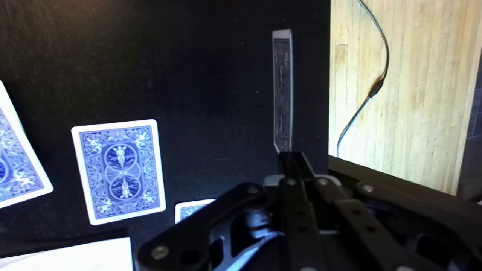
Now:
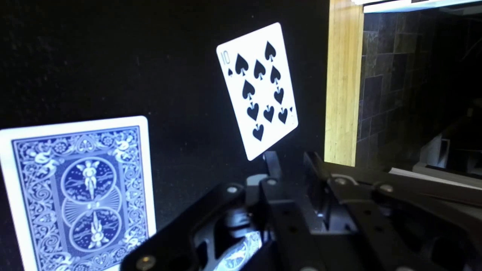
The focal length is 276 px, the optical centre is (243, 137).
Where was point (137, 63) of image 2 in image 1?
[148, 86]
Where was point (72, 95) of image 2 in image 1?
[109, 107]
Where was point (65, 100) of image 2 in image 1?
[105, 110]
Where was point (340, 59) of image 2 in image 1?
[450, 40]
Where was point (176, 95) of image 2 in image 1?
[177, 106]
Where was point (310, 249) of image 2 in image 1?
on the gripper
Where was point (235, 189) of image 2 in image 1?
on the gripper
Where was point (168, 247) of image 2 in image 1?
on the gripper
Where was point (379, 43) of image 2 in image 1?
out of view
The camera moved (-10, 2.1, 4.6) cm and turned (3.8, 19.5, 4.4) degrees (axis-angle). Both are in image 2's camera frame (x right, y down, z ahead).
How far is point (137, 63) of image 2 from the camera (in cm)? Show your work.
Same point in image 1: (148, 86)
Lens distortion: small
Without the rotation = (148, 86) rotated by (-3.8, -19.5, -4.4) degrees = (21, 109)
Parallax in x = 21 - 137 = -116 px
Pixels from centre = 21 - 243 = -222 px
Depth = (focal length × move right - pixels from centre × move ahead) / parallax = (276 × (-10) - (-222) × 4.6) / (-116) = (-2760 - (-1021.2)) / (-116) = -1738.8 / (-116) = 15.0 cm
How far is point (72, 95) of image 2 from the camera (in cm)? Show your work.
Same point in image 1: (109, 107)
Lens distortion: small
Without the rotation = (109, 107) rotated by (-3.8, -19.5, -4.4) degrees = (-38, 137)
Parallax in x = -38 - 72 = -110 px
Pixels from centre = -38 - 243 = -281 px
Depth = (focal length × move right - pixels from centre × move ahead) / parallax = (276 × (-10) - (-281) × 4.6) / (-110) = (-2760 - (-1292.6)) / (-110) = -1467.4 / (-110) = 13.3 cm
